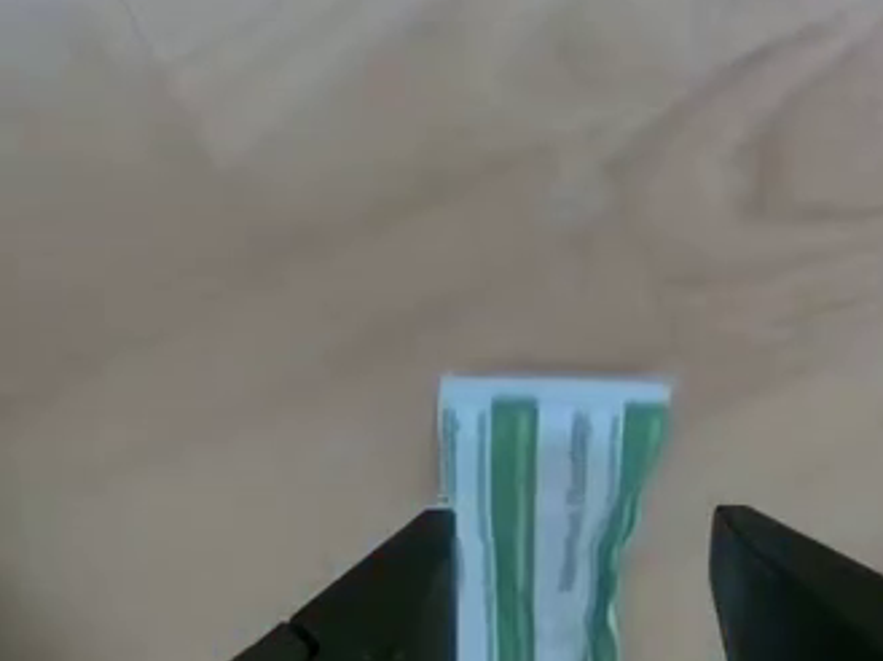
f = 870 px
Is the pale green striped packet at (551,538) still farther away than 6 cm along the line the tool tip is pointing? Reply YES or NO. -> NO
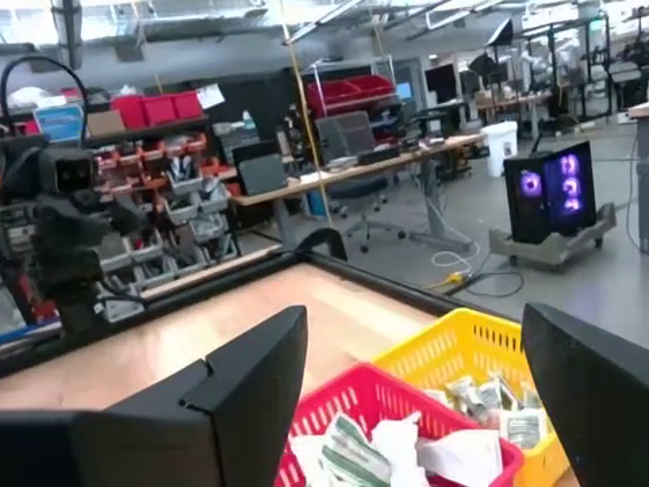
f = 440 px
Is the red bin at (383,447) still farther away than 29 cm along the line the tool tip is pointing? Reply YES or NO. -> NO
